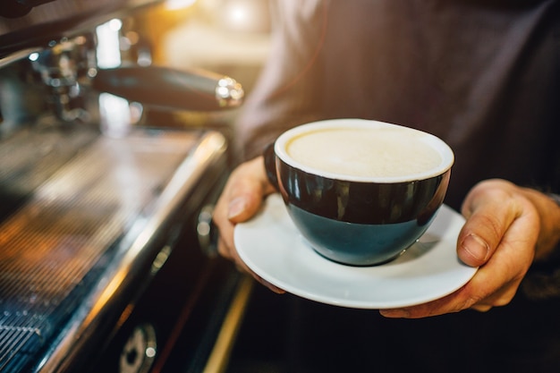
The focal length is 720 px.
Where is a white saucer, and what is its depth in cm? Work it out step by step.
Position in the image: (352, 282)
Endpoints: (238, 251), (472, 275)
Size in the image = √((472 − 238)² + (275 − 251)²) = 235 px
Physical size ≈ 14.8 cm
Distance from the camera = focal length × physical size / size in the image = 720 × 14.8 / 235 = 45.3 cm
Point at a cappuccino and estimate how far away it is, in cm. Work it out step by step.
Position in the image: (364, 151)
Endpoints: (285, 148), (441, 156)
Size in the image = √((441 − 285)² + (156 − 148)²) = 156 px
Physical size ≈ 10.2 cm
Distance from the camera = focal length × physical size / size in the image = 720 × 10.2 / 156 = 47.1 cm
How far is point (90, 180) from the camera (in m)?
0.620
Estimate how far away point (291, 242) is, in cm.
47.9
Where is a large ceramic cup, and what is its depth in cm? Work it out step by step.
Position in the image: (360, 185)
Endpoints: (267, 173), (444, 196)
Size in the image = √((444 − 267)² + (196 − 173)²) = 178 px
Physical size ≈ 11.1 cm
Distance from the camera = focal length × physical size / size in the image = 720 × 11.1 / 178 = 44.9 cm
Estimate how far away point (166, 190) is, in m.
0.607
